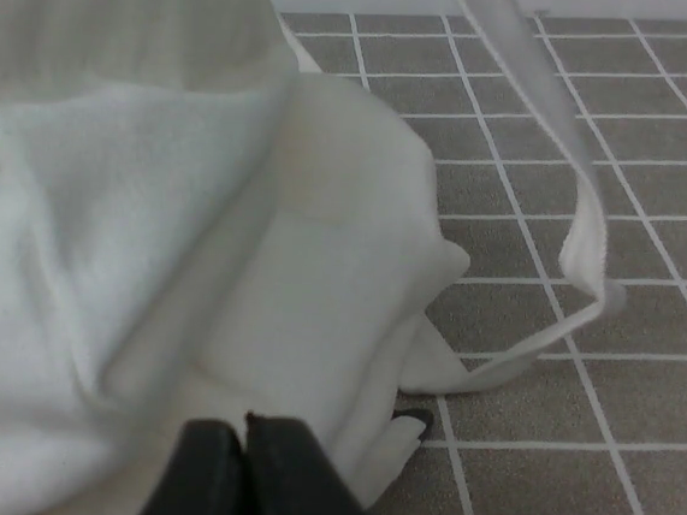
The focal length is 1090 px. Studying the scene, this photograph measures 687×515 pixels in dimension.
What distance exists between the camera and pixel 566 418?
1.255 ft

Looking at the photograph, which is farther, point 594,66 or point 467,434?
point 594,66

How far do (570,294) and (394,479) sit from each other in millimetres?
126

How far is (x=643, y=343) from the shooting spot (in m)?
0.42

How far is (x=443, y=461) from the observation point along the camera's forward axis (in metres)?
0.36

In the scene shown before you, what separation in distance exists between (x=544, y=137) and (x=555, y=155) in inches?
0.64

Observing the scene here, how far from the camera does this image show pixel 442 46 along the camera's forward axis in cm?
59.3

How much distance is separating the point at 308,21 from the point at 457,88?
10.1cm

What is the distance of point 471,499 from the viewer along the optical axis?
34.8 centimetres

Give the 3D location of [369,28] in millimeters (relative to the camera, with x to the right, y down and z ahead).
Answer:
(15, -127, 605)

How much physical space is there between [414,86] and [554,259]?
0.14 meters

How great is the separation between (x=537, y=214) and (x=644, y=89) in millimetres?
135

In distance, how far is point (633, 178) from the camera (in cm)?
50.7

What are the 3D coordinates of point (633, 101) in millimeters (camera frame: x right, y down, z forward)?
(141, -77, 562)

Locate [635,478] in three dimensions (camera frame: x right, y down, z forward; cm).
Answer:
(9.1, 6.9, 36.6)

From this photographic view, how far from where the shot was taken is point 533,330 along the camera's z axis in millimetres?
419

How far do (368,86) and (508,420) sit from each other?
0.739 feet

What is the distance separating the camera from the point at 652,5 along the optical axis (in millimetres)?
637

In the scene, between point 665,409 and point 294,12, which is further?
point 294,12

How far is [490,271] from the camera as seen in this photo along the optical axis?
44.2cm

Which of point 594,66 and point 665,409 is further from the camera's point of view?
point 594,66
